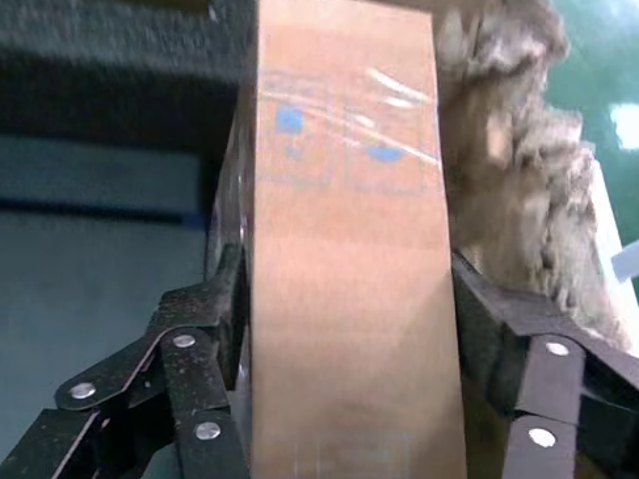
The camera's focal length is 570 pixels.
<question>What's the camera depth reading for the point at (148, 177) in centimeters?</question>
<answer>approx. 35.3 centimetres</answer>
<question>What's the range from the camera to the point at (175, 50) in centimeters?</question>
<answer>approx. 30.7 centimetres</answer>
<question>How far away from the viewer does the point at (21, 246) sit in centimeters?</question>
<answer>approx. 36.2 centimetres</answer>
